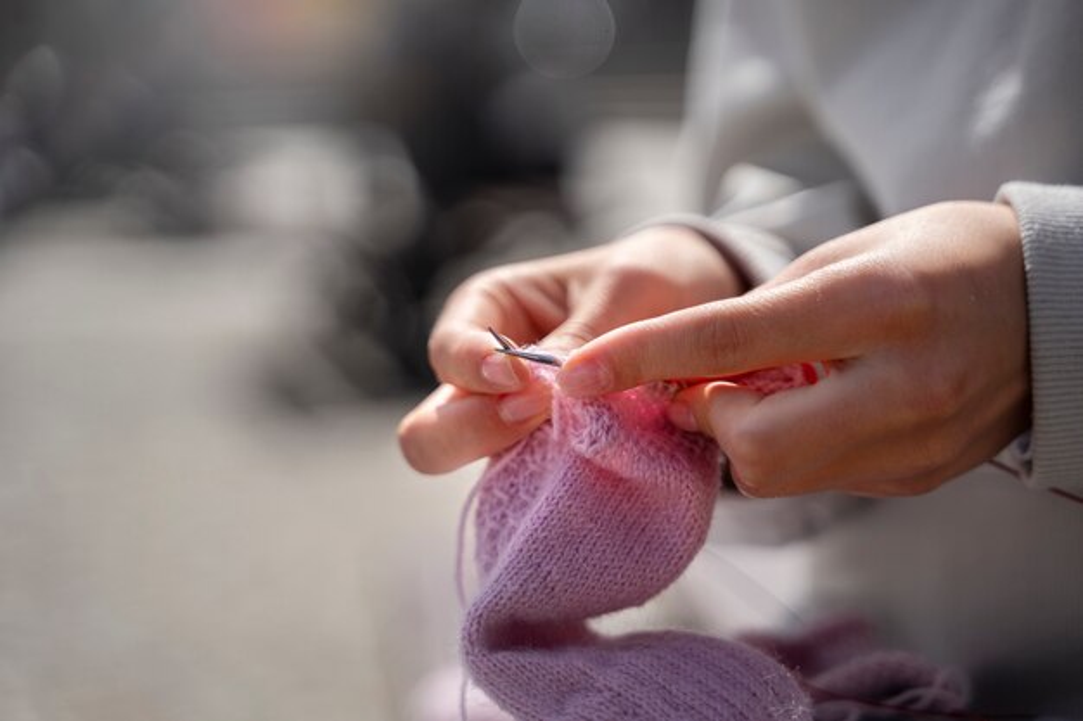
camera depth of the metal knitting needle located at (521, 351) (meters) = 0.472
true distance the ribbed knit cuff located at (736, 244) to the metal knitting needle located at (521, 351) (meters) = 0.108
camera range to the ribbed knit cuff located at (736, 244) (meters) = 0.547
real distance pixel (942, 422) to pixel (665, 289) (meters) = 0.106
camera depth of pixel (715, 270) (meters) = 0.540
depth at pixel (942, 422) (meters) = 0.452
